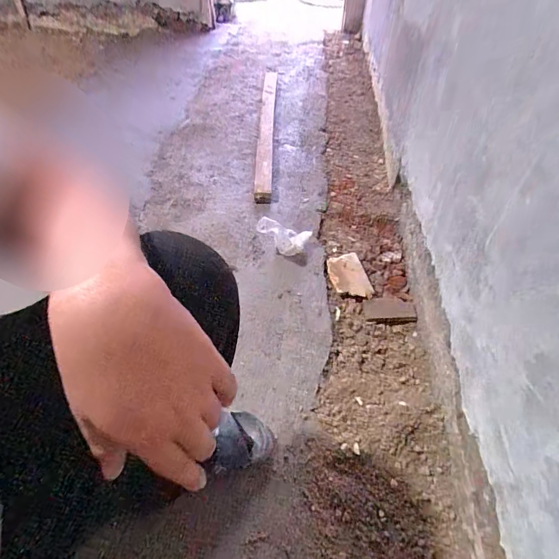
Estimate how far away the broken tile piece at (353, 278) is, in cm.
108.8
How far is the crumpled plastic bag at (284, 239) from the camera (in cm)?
108.3
